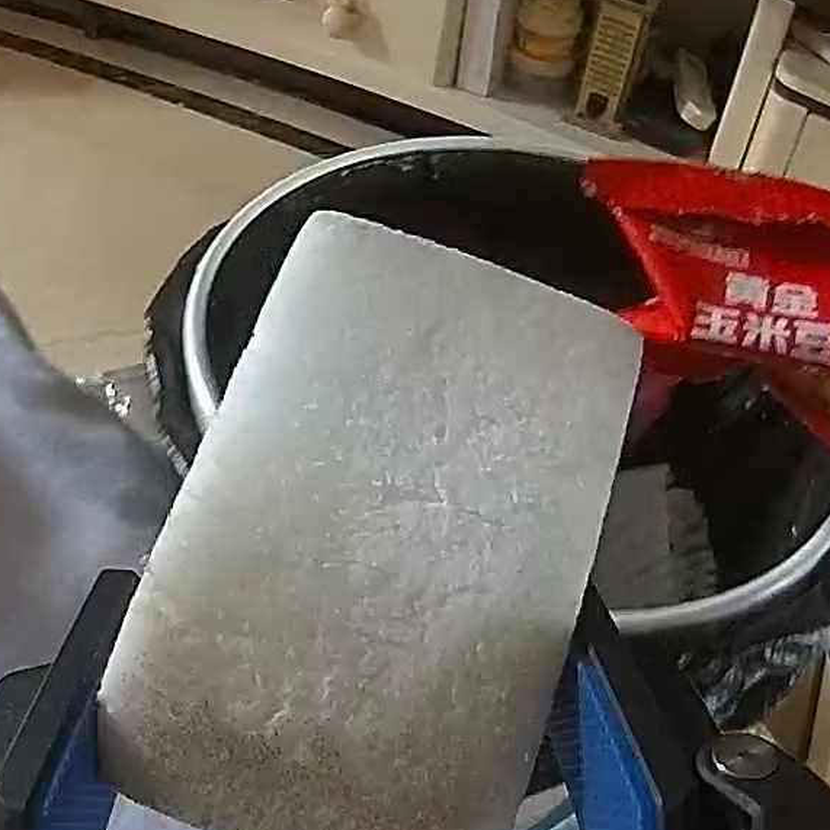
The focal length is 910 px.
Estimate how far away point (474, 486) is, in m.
0.104
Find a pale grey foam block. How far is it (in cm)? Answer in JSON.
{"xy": [333, 672], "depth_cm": 9.5}
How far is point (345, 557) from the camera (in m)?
0.100
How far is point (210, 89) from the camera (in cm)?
128.2
